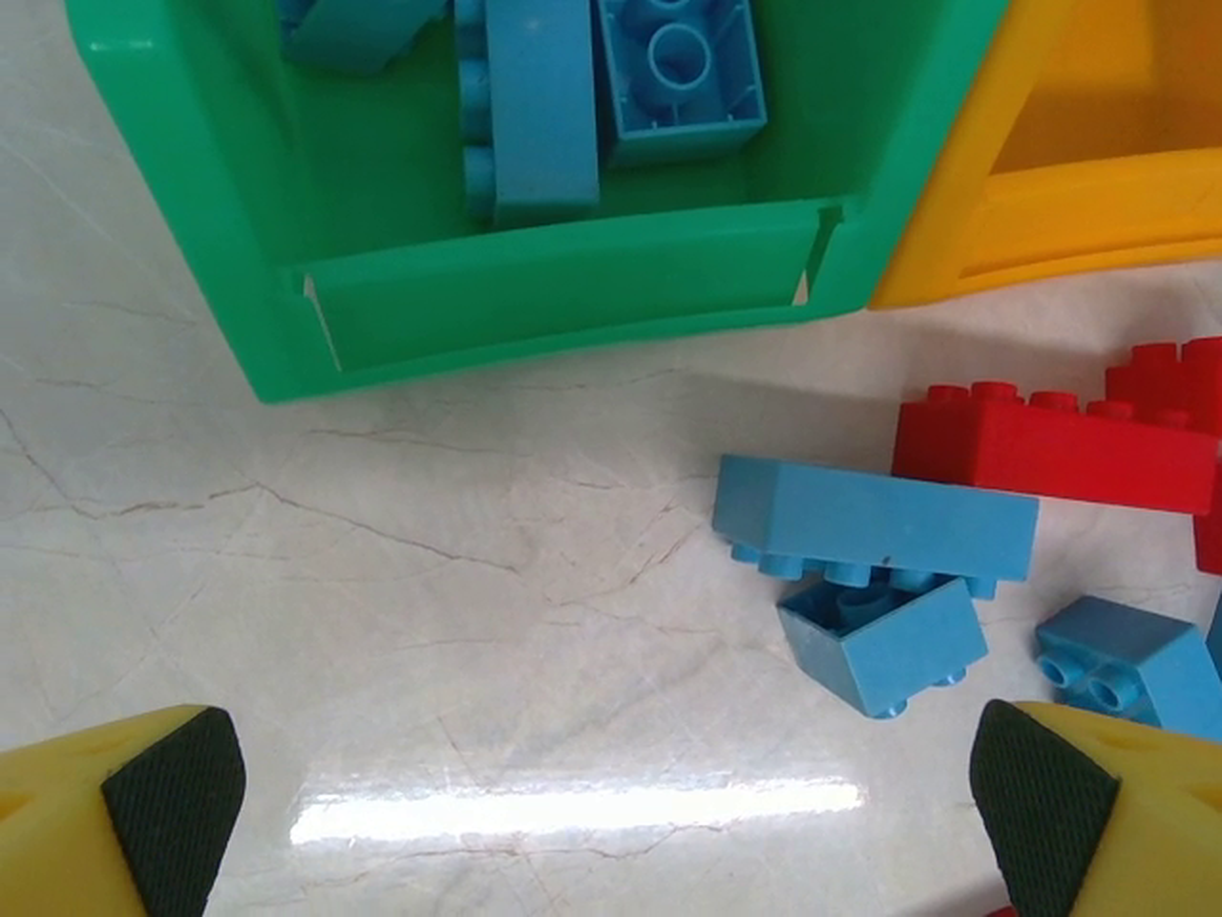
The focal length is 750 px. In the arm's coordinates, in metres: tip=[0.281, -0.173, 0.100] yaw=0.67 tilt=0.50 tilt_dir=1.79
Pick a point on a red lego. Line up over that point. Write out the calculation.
Red lego: at (978, 438)
Where the gripper would land: (520, 610)
Gap right in the picture ~ 0.094 m
Gap up in the picture ~ 0.039 m
Picture right, in the arm's axes = (cos(yaw), sin(yaw)) = (cos(0.67), sin(0.67)) = (0.784, 0.621)
Picture up, in the arm's axes = (-sin(yaw), cos(yaw)) = (-0.621, 0.784)
Move = gap right * picture right + gap up * picture up = 0.094 * (0.784, 0.621) + 0.039 * (-0.621, 0.784) = (0.049, 0.089) m
New position = tip + move = (0.281, -0.173) + (0.049, 0.089) = (0.330, -0.084) m
Length of the move = sqrt(0.049**2 + 0.089**2) = 0.102 m
Lined up to begin with (within 0.02 m)? 0.102 >= 0.02, so no
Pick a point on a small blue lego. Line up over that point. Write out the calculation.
Small blue lego: at (881, 644)
Where the gripper would land: (520, 610)
Gap right in the picture ~ 0.072 m
Gap up in the picture ~ -0.005 m
Picture right, in the arm's axes = (cos(yaw), sin(yaw)) = (cos(0.67), sin(0.67)) = (0.784, 0.621)
Picture up, in the arm's axes = (-sin(yaw), cos(yaw)) = (-0.621, 0.784)
Move = gap right * picture right + gap up * picture up = 0.072 * (0.784, 0.621) + (-0.005) * (-0.621, 0.784) = (0.060, 0.041) m
New position = tip + move = (0.281, -0.173) + (0.060, 0.041) = (0.341, -0.132) m
Length of the move = sqrt(0.060**2 + 0.041**2) = 0.073 m
Lined up to begin with (within 0.02 m)? 0.073 >= 0.02, so no
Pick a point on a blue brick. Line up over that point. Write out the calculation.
Blue brick: at (795, 520)
Where the gripper would land: (520, 610)
Gap right in the picture ~ 0.052 m
Gap up in the picture ~ 0.022 m
Picture right, in the arm's axes = (cos(yaw), sin(yaw)) = (cos(0.67), sin(0.67)) = (0.784, 0.621)
Picture up, in the arm's axes = (-sin(yaw), cos(yaw)) = (-0.621, 0.784)
Move = gap right * picture right + gap up * picture up = 0.052 * (0.784, 0.621) + 0.022 * (-0.621, 0.784) = (0.027, 0.050) m
New position = tip + move = (0.281, -0.173) + (0.027, 0.050) = (0.308, -0.123) m
Length of the move = sqrt(0.027**2 + 0.050**2) = 0.057 m
Lined up to begin with (within 0.02 m)? 0.057 >= 0.02, so no
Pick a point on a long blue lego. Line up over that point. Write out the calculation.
Long blue lego: at (524, 48)
Where the gripper would land: (520, 610)
Gap right in the picture ~ -0.004 m
Gap up in the picture ~ 0.108 m
Picture right, in the arm's axes = (cos(yaw), sin(yaw)) = (cos(0.67), sin(0.67)) = (0.784, 0.621)
Picture up, in the arm's axes = (-sin(yaw), cos(yaw)) = (-0.621, 0.784)
Move = gap right * picture right + gap up * picture up = -0.004 * (0.784, 0.621) + 0.108 * (-0.621, 0.784) = (-0.070, 0.082) m
New position = tip + move = (0.281, -0.173) + (-0.070, 0.082) = (0.211, -0.091) m
Length of the move = sqrt((-0.070)**2 + 0.082**2) = 0.108 m
Lined up to begin with (within 0.02 m)? 0.108 >= 0.02, so no
